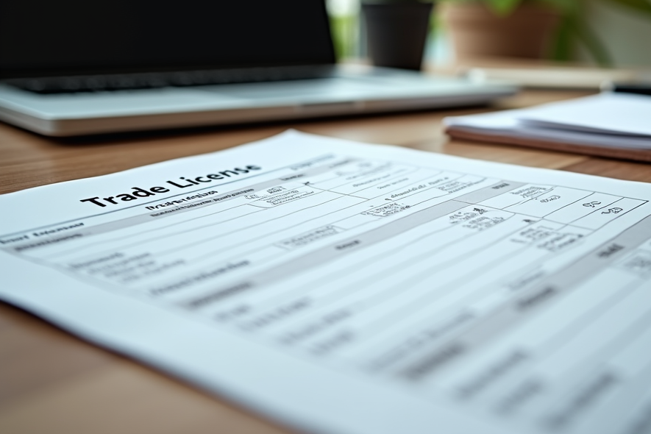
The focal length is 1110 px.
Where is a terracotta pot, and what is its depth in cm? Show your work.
Pixel: (499, 31)
Edges: (448, 26), (554, 32)
Apparent size = √((554 − 448)² + (32 − 26)²) = 106 px
Physical size ≈ 14.5 cm
Depth = focal length × physical size ÷ apparent size = 1110 × 14.5 ÷ 106 = 151.8 cm
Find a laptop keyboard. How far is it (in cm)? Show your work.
Pixel: (165, 79)
Edges: (6, 84), (332, 72)
Apparent size = √((332 − 6)² + (84 − 72)²) = 326 px
Physical size ≈ 26.3 cm
Depth = focal length × physical size ÷ apparent size = 1110 × 26.3 ÷ 326 = 89.5 cm
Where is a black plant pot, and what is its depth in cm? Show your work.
Pixel: (396, 32)
Edges: (395, 1), (399, 68)
Apparent size = √((399 − 395)² + (68 − 1)²) = 67 px
Physical size ≈ 6.5 cm
Depth = focal length × physical size ÷ apparent size = 1110 × 6.5 ÷ 67 = 107.7 cm
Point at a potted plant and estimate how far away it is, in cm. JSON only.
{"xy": [397, 8], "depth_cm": 104.9}
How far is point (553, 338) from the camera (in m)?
0.533
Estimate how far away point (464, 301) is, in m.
0.550
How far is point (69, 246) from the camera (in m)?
0.588
